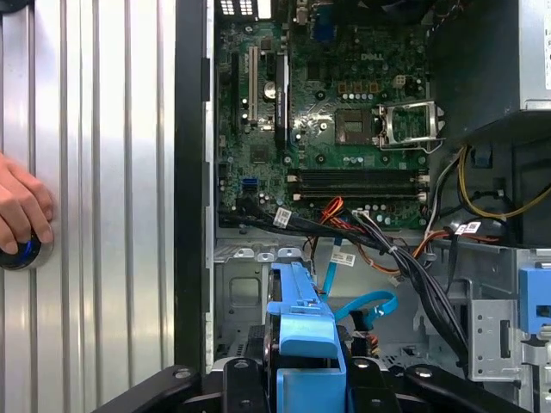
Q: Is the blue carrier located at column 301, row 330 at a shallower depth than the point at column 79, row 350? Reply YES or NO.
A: YES
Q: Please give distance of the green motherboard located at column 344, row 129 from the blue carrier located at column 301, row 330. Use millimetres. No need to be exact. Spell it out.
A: Three hundred twenty-five millimetres
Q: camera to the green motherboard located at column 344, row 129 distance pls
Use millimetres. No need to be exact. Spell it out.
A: Three hundred ninety-eight millimetres
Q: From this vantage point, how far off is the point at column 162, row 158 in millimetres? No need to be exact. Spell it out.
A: Four hundred seventeen millimetres
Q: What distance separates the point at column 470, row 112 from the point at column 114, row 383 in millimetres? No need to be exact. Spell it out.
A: Four hundred ninety-seven millimetres
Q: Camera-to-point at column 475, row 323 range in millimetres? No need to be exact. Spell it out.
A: Two hundred fifty-one millimetres
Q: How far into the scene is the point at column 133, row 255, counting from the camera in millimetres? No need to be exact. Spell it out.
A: Four hundred fifteen millimetres
